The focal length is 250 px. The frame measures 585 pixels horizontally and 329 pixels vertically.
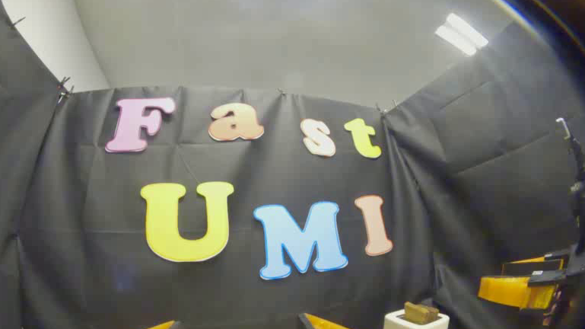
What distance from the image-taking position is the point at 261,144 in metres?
1.110

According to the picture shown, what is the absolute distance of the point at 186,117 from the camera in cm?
107.7

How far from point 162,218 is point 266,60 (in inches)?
95.02

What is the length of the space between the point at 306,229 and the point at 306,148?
0.448 m

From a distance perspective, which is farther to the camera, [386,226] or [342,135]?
[342,135]

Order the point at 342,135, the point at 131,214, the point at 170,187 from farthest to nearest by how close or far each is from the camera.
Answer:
1. the point at 342,135
2. the point at 170,187
3. the point at 131,214

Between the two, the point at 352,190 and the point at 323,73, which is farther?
the point at 323,73

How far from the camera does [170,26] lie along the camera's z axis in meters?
1.955

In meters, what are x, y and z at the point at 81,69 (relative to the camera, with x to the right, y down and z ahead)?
(-2.029, -1.281, 1.625)

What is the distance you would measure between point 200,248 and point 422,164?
1.085 m

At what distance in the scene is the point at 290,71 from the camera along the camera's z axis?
2745 mm

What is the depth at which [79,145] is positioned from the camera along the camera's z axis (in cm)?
78.0

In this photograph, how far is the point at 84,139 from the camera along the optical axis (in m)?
0.804

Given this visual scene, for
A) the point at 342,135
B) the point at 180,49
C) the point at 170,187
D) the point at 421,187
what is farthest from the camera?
the point at 180,49

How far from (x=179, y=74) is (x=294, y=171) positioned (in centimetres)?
234.4

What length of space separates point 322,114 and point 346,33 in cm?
173.2

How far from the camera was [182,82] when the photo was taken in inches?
103.84

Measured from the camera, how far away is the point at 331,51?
2.518 metres

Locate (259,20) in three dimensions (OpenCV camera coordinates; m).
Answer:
(-0.229, -1.730, 2.107)

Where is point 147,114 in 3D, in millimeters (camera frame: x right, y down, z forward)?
(-695, -314, 1038)

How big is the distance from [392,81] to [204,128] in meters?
2.795

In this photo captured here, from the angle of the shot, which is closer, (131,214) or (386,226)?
(131,214)

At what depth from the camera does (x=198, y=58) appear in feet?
7.865
